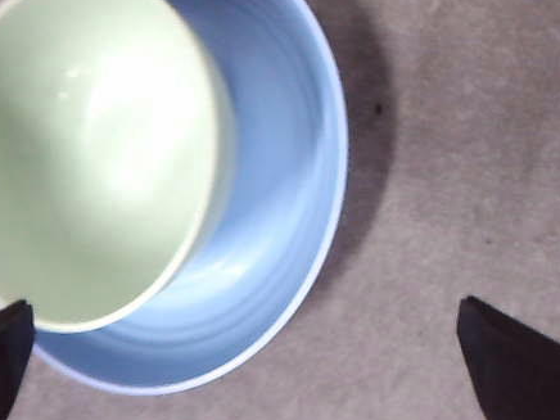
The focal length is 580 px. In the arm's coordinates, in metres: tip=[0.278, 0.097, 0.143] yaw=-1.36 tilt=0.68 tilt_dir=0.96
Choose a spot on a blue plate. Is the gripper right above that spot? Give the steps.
Blue plate: pixel (242, 288)
Where the gripper would land: (391, 282)
Error right in the picture ≈ -0.063 m
Error up in the picture ≈ -0.005 m
Picture right, in the arm's axes = (cos(yaw), sin(yaw)) = (cos(-1.36), sin(-1.36)) = (0.209, -0.978)
Picture up, in the arm's axes = (-sin(yaw), cos(yaw)) = (0.978, 0.209)
Move = error right * picture right + error up * picture up = -0.063 * (0.209, -0.978) + (-0.005) * (0.978, 0.209) = (-0.018, 0.061) m
Target = tip + move = (0.278, 0.097) + (-0.018, 0.061) = (0.260, 0.158) m
Length of the move = sqrt((-0.018)^2 + 0.061^2) = 0.064 m
Lined up (within 0.02 m)? 0.064 >= 0.02, so no
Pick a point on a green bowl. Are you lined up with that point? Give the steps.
Green bowl: pixel (85, 150)
Where the gripper would land: (391, 282)
Error right in the picture ≈ -0.146 m
Error up in the picture ≈ 0.059 m
Picture right, in the arm's axes = (cos(yaw), sin(yaw)) = (cos(-1.36), sin(-1.36)) = (0.209, -0.978)
Picture up, in the arm's axes = (-sin(yaw), cos(yaw)) = (0.978, 0.209)
Move = error right * picture right + error up * picture up = -0.146 * (0.209, -0.978) + 0.059 * (0.978, 0.209) = (0.027, 0.155) m
Target = tip + move = (0.278, 0.097) + (0.027, 0.155) = (0.305, 0.252) m
Length of the move = sqrt(0.027^2 + 0.155^2) = 0.157 m
Lined up (within 0.02 m)? 0.157 >= 0.02, so no
